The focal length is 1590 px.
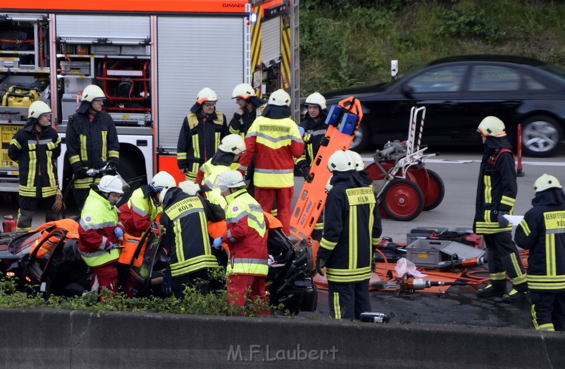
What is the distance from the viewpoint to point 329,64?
37625mm

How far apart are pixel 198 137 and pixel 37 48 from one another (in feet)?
8.52

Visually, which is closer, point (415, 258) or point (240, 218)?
point (240, 218)

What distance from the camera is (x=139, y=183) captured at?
20781mm

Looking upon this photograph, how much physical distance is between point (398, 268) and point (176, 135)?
5.06m

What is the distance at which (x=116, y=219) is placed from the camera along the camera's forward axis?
13109mm

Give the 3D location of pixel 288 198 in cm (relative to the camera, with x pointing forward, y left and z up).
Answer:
(1791, -7, -16)

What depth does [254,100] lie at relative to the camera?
1892cm

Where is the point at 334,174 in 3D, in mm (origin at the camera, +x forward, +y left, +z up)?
(12539, -407, 78)

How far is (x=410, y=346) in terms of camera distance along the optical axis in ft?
31.9

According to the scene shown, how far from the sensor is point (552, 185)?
12.1 m

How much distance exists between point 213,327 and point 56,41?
398 inches

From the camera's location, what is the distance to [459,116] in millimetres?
27219

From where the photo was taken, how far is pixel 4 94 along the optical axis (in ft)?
66.6

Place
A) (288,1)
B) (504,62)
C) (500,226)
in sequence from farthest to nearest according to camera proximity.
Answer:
(504,62)
(288,1)
(500,226)

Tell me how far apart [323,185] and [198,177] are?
163 cm

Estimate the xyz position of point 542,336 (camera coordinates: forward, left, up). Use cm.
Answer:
(950, -155, -91)

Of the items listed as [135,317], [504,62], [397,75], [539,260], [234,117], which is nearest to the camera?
[135,317]

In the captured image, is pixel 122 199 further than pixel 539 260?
Yes

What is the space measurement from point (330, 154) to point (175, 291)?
4.62 meters

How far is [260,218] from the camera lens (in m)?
12.1

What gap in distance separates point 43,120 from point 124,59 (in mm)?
2566

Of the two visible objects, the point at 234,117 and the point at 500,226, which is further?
the point at 234,117
